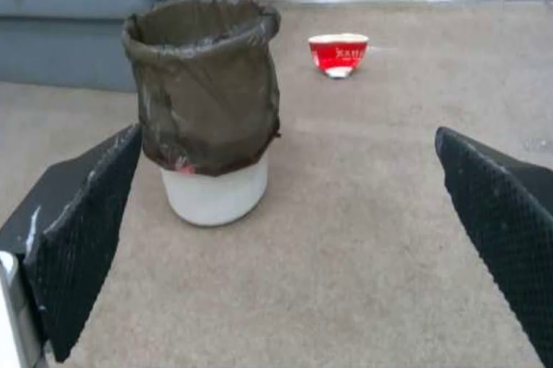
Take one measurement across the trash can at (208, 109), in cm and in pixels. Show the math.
Actual size ≈ 22.3 cm
Endpoints: (139, 109), (278, 109)
Size in the image = 278 − 139 = 139 px
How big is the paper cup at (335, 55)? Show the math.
Actual size ≈ 14.0 cm
Endpoints: (312, 57), (364, 54)
Size in the image = √((364 − 312)² + (57 − 54)²) = 52 px
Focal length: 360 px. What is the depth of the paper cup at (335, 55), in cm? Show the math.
Depth = focal length × actual size / size in the image = 360 × 14.0 / 52 = 96.9 cm
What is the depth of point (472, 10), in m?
1.297
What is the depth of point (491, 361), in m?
0.409
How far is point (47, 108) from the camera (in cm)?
102.9
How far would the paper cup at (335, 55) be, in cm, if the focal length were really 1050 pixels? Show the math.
Depth = focal length × actual size / size in the image = 1050 × 14.0 / 52 = 282.7 cm
